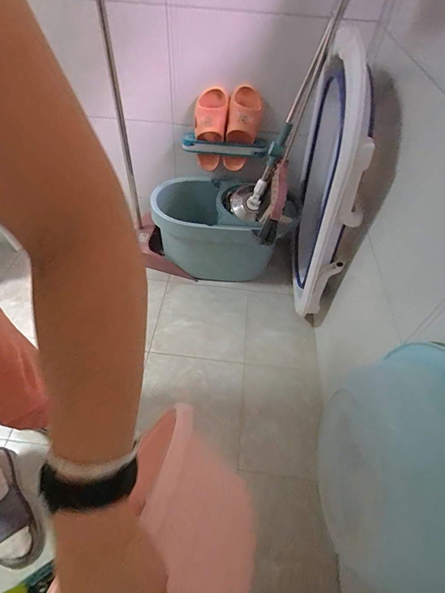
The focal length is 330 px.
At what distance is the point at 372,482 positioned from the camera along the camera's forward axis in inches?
16.60

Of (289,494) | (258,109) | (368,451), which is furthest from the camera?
(258,109)

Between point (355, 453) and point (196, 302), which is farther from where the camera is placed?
point (196, 302)

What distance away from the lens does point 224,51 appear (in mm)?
906

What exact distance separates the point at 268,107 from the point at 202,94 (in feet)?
0.67

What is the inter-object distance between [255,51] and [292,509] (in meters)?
1.20

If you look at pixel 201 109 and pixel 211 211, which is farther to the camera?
pixel 211 211

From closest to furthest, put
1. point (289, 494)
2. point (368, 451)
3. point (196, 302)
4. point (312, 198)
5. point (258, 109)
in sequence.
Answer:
point (368, 451) → point (289, 494) → point (258, 109) → point (312, 198) → point (196, 302)

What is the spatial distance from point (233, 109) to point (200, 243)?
1.351ft

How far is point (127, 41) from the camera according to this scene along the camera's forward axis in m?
0.97

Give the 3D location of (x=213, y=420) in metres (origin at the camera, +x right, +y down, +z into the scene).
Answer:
(-0.027, 0.353, 0.946)

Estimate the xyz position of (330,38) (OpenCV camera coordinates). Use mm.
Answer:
(254, -610, 775)

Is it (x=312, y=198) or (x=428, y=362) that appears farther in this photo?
(x=312, y=198)

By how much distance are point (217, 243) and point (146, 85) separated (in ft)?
1.81

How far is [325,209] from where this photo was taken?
1.01 m

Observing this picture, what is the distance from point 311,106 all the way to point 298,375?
77.7 centimetres

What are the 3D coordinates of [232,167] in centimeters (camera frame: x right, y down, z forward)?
(3.4, -43.7, 111.0)

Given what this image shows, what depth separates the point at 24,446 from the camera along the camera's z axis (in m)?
0.83

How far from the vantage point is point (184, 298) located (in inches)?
47.03

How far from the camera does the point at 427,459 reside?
368mm

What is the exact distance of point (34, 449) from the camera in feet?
2.75

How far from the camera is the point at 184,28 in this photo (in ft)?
2.96

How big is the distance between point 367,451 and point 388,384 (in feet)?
0.29
